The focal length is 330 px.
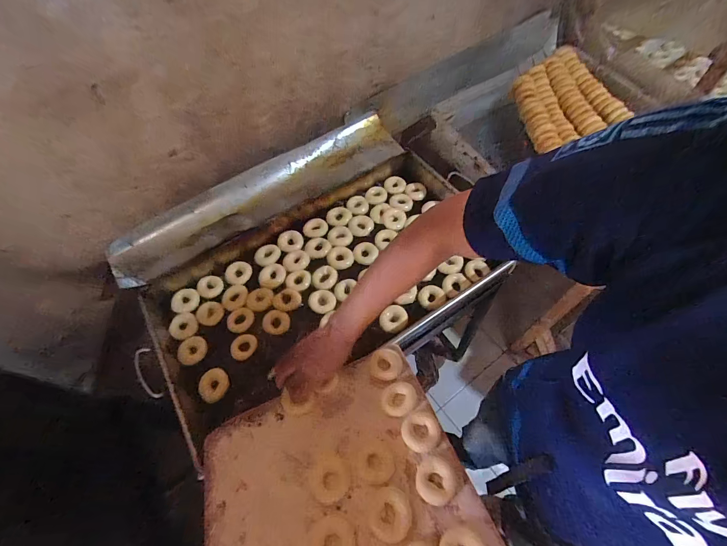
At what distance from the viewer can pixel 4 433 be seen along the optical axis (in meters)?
0.587

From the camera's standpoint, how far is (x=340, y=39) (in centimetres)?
86.5

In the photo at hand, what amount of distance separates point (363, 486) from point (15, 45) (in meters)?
0.857

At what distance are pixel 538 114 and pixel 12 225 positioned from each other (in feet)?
4.523

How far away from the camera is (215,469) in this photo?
1.965 feet

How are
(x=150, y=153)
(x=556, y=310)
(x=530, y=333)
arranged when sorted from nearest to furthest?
1. (x=150, y=153)
2. (x=556, y=310)
3. (x=530, y=333)

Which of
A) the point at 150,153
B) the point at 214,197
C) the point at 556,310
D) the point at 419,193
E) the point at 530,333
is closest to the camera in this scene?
the point at 150,153

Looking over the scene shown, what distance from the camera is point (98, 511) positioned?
635 millimetres

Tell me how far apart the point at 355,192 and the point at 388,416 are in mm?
670

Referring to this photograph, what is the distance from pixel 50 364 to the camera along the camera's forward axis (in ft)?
3.039

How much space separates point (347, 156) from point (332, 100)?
0.519 feet

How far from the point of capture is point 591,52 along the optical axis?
123.7 centimetres

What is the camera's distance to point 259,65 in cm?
76.8

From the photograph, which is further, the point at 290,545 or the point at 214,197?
the point at 214,197

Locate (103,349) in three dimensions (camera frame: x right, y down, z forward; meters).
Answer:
(-0.798, 0.234, 1.027)

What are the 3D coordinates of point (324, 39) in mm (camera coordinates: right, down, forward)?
(-96, -575, 824)

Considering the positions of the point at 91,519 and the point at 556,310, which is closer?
the point at 91,519

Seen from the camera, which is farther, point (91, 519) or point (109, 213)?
point (109, 213)

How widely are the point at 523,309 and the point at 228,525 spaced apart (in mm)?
1390

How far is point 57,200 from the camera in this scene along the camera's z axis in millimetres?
676

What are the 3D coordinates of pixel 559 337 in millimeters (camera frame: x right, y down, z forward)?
(769, 252, 1318)

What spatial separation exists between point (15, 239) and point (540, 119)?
54.88 inches

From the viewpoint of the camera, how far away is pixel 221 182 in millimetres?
900
